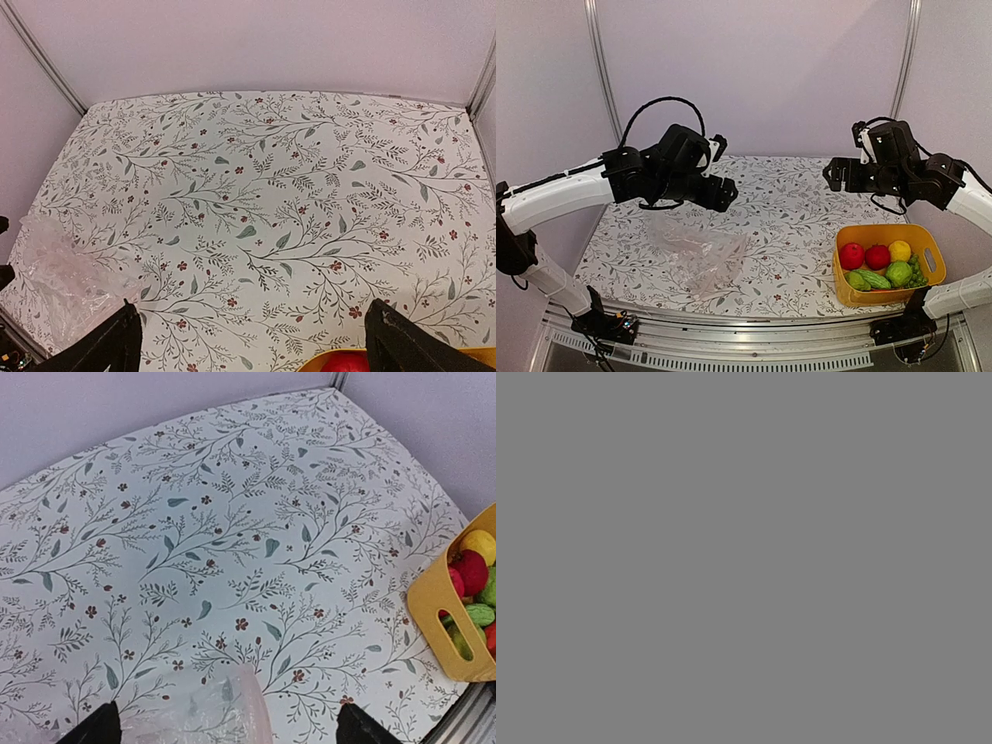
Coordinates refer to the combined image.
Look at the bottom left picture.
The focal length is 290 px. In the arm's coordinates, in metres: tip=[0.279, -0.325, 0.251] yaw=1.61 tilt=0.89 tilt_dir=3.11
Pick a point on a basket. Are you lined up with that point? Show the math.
Basket: at (462, 616)
Going straight down, the gripper lands at: (212, 709)
Gap right in the image ≈ 0.281 m
Gap up in the image ≈ 0.074 m
Image right, in the arm's axes = (cos(yaw), sin(yaw)) = (cos(1.61), sin(1.61)) = (-0.039, 0.999)
Image up, in the arm's axes = (-sin(yaw), cos(yaw)) = (-0.999, -0.039)
Move = gap right × image right + gap up × image up = 0.281 × (-0.039, 0.999) + 0.074 × (-0.999, -0.039) = (-0.085, 0.278) m
Target = tip + move = (0.279, -0.325) + (-0.085, 0.278) = (0.194, -0.047) m
Length of the move = √((-0.085)² + 0.278²) = 0.291 m
Lined up (within 0.02 m)? 0.291 ≥ 0.02, so no
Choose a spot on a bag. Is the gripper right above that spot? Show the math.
Bag: at (188, 740)
Going straight down, the gripper lands at: (212, 709)
Gap right in the image ≈ -0.029 m
Gap up in the image ≈ -0.038 m
Image right, in the arm's axes = (cos(yaw), sin(yaw)) = (cos(1.61), sin(1.61)) = (-0.039, 0.999)
Image up, in the arm's axes = (-sin(yaw), cos(yaw)) = (-0.999, -0.039)
Move = gap right × image right + gap up × image up = -0.029 × (-0.039, 0.999) + (-0.038) × (-0.999, -0.039) = (0.039, -0.027) m
Target = tip + move = (0.279, -0.325) + (0.039, -0.027) = (0.318, -0.352) m
Length of the move = √(0.039² + (-0.027)²) = 0.047 m
Lined up (within 0.02 m)? 0.047 ≥ 0.02, so no
